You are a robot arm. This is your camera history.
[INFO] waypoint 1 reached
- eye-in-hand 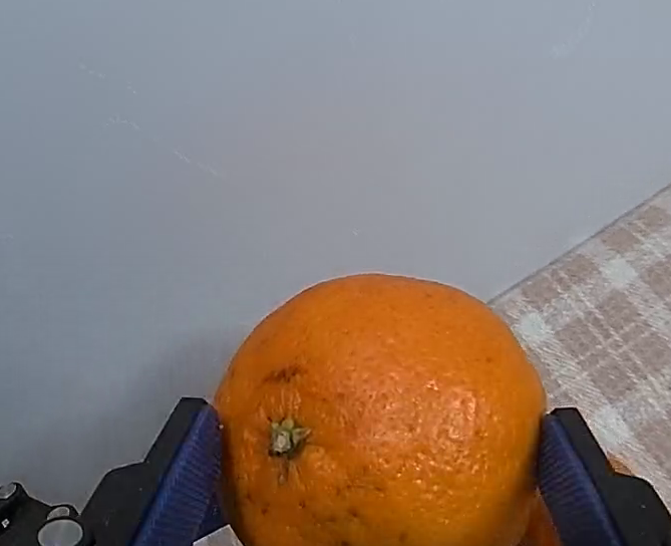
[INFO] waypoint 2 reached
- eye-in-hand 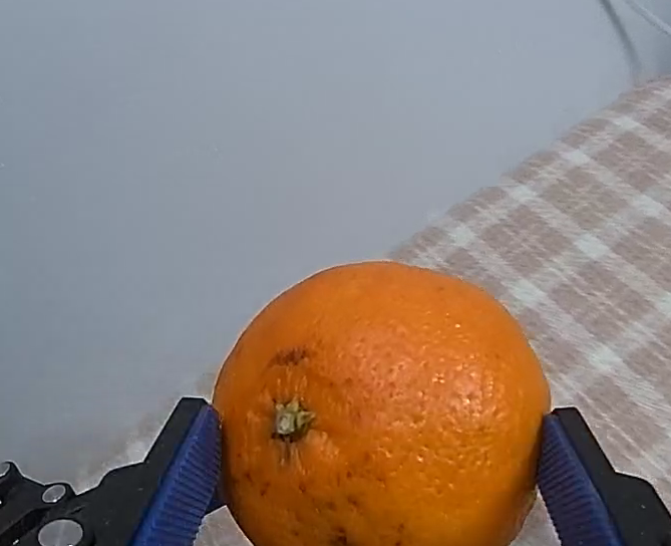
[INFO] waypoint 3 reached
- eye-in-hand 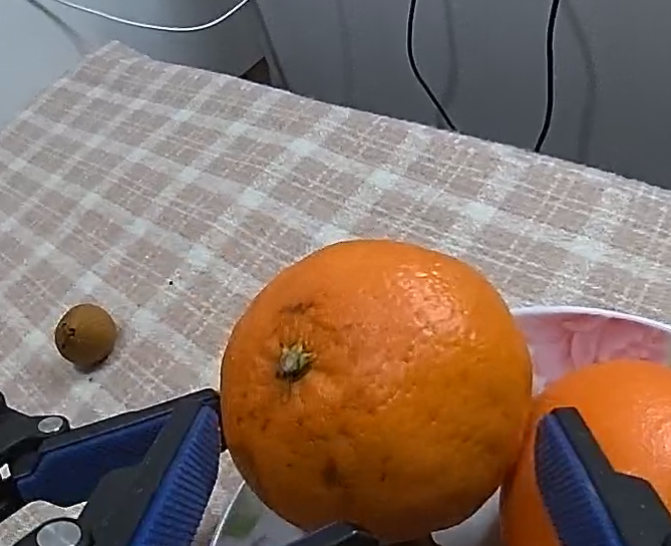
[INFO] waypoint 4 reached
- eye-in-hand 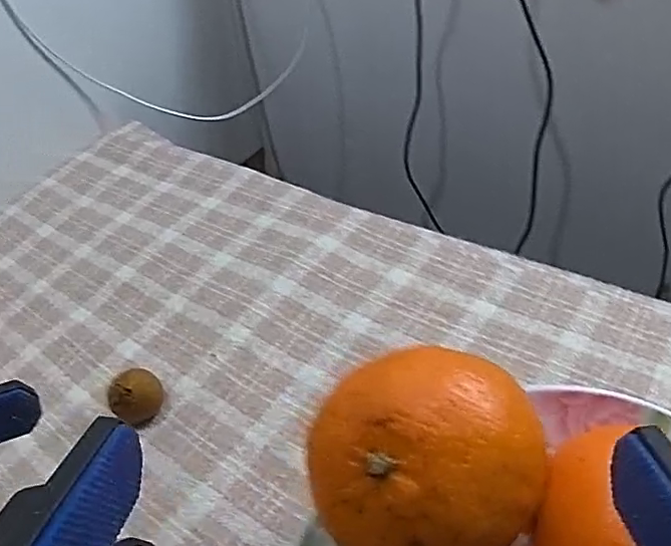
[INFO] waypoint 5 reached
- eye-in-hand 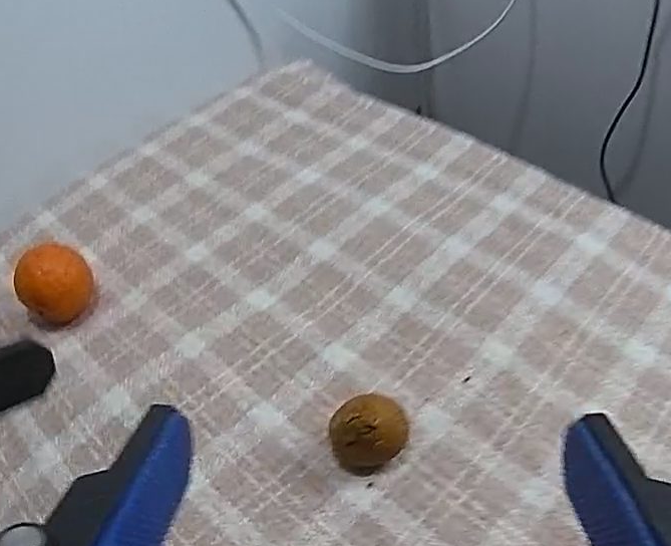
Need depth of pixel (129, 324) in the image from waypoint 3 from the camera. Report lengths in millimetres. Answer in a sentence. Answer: In camera coordinates, pixel (129, 324) in the image from waypoint 3 has a depth of 262 millimetres.
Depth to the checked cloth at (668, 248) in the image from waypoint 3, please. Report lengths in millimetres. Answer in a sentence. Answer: From where the picture was taken, the checked cloth at (668, 248) in the image from waypoint 3 is about 217 millimetres away.
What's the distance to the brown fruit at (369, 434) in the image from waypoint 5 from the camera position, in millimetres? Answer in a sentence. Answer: The camera depth at the brown fruit at (369, 434) in the image from waypoint 5 is 199 millimetres.
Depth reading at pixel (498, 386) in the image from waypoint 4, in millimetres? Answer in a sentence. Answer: The camera's distance to pixel (498, 386) in the image from waypoint 4 comes out to 171 millimetres.
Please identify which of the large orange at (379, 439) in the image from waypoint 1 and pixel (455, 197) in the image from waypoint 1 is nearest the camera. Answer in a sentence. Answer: Of pixel (455, 197) in the image from waypoint 1 and the large orange at (379, 439) in the image from waypoint 1, the one nearer the lens is the large orange at (379, 439) in the image from waypoint 1.
